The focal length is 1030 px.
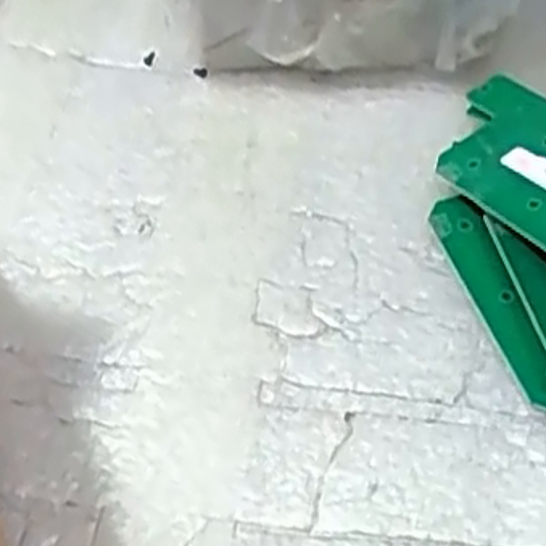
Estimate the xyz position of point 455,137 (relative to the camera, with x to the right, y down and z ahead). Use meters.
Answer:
(0.071, -0.053, 0.403)

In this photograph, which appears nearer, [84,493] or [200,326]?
[84,493]

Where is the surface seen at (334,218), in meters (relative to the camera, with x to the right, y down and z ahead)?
(0.023, -0.020, 0.383)

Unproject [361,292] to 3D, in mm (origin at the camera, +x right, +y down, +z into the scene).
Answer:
(31, 7, 361)

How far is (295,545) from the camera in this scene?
1.002 ft

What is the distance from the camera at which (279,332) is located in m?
0.350

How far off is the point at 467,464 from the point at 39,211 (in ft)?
0.591

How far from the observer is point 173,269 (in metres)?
0.366

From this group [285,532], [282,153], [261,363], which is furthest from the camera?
[282,153]

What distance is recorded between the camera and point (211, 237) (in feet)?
1.235

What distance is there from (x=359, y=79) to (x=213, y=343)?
14.1 centimetres

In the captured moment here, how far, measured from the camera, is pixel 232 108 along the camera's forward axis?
42.0 centimetres

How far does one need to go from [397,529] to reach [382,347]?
6.6 centimetres

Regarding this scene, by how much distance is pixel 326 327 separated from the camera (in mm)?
354

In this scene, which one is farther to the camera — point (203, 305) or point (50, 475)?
point (203, 305)

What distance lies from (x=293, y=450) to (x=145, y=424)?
48mm

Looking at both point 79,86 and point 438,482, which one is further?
point 79,86

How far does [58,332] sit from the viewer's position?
35.2cm

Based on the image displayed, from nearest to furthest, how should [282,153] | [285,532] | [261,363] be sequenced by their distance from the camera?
[285,532]
[261,363]
[282,153]

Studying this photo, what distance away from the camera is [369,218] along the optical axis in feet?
1.250

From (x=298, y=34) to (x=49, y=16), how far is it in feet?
0.380

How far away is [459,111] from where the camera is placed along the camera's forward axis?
409 millimetres

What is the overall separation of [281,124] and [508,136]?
90mm
